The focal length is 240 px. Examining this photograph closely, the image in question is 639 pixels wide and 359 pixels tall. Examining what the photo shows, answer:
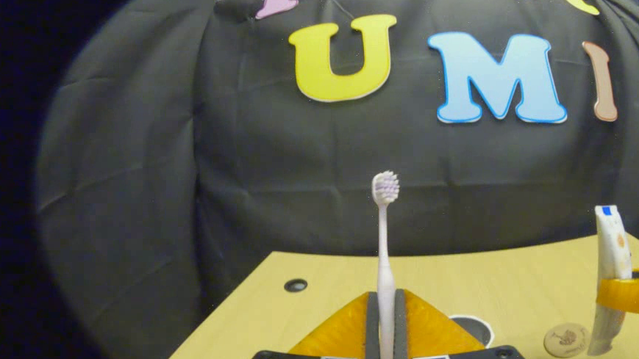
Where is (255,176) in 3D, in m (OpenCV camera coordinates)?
(-0.223, -0.013, 0.795)

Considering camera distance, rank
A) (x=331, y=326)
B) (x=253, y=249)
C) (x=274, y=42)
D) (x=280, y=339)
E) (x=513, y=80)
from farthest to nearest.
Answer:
(x=253, y=249) → (x=274, y=42) → (x=513, y=80) → (x=280, y=339) → (x=331, y=326)

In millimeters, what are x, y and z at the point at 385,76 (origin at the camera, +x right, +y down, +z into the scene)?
(166, -330, 581)

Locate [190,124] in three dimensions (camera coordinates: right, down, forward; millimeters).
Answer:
(-545, -255, 844)

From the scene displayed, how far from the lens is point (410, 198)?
616 mm

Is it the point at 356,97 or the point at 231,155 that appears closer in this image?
the point at 356,97

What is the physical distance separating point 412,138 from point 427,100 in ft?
0.418

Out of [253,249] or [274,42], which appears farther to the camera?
[253,249]

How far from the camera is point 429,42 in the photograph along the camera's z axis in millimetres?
514

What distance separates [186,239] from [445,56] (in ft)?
3.764

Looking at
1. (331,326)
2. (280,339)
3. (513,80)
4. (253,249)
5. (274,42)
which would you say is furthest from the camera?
(253,249)

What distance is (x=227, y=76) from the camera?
0.763 m

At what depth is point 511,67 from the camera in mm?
416

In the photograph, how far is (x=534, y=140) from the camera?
1.394 ft

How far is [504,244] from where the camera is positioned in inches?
20.50

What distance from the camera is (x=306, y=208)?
75.4cm

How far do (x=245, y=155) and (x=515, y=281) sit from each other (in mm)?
883

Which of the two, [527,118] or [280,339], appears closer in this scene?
[280,339]

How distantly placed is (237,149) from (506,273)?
90.4 cm

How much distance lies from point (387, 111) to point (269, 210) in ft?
1.735

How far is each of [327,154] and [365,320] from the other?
614 mm

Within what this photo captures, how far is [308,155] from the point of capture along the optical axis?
0.711 meters

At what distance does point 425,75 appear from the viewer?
21.27 inches
